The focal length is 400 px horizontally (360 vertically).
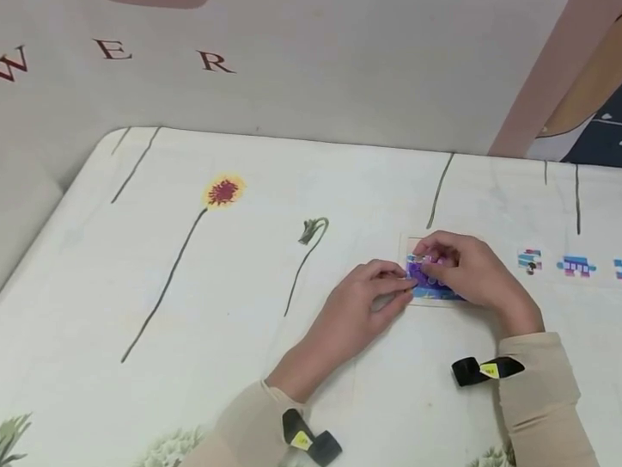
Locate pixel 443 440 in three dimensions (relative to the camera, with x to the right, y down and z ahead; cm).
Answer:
(13.4, 23.2, 39.3)

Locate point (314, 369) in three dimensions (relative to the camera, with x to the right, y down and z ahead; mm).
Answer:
(5, 147, 403)

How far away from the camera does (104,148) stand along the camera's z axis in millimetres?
665

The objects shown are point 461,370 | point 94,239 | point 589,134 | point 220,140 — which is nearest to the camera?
point 461,370

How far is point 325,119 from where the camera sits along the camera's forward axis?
564 mm

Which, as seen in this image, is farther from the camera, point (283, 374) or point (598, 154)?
point (598, 154)

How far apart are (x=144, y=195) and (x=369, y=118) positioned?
327 millimetres

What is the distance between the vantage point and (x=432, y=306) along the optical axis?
47.0 centimetres

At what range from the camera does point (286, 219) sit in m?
0.56

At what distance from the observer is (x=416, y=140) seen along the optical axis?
22.09 inches

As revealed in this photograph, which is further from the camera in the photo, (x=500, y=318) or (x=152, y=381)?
(x=152, y=381)

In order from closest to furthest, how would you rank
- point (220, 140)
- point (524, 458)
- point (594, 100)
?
point (524, 458) → point (594, 100) → point (220, 140)

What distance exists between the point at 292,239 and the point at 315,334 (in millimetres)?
163

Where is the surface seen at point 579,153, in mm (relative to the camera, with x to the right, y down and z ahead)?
(379, -128, 515)

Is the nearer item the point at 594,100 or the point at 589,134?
the point at 594,100

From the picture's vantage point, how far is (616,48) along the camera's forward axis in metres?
0.37

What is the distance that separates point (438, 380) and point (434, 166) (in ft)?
1.06

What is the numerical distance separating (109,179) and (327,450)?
48.8 centimetres

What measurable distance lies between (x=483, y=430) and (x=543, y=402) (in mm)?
88

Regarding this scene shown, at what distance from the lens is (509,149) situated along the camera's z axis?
21.35 inches

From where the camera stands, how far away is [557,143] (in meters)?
0.51

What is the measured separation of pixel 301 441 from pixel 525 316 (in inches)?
9.65

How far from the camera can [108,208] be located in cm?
60.4
